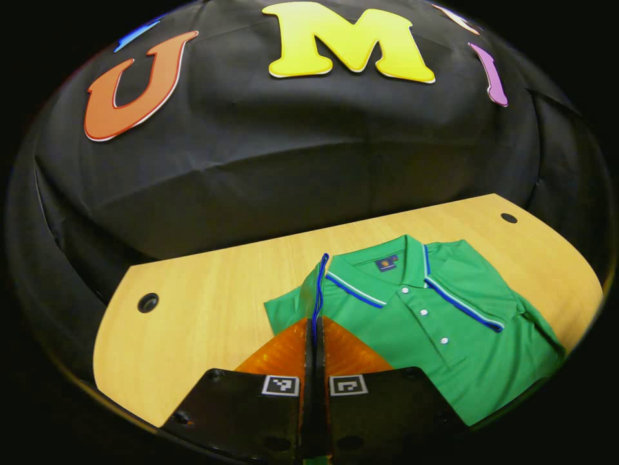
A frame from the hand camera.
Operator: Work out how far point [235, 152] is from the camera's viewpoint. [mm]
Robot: Maybe 303 mm.
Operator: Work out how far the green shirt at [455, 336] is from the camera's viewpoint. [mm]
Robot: Maybe 156 mm.
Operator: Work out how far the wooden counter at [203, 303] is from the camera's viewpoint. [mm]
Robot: Maybe 261 mm.
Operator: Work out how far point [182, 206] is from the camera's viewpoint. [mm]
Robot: Maybe 329 mm.
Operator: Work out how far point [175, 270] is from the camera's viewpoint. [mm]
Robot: Maybe 334 mm.
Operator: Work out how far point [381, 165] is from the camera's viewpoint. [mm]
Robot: Maybe 359 mm.
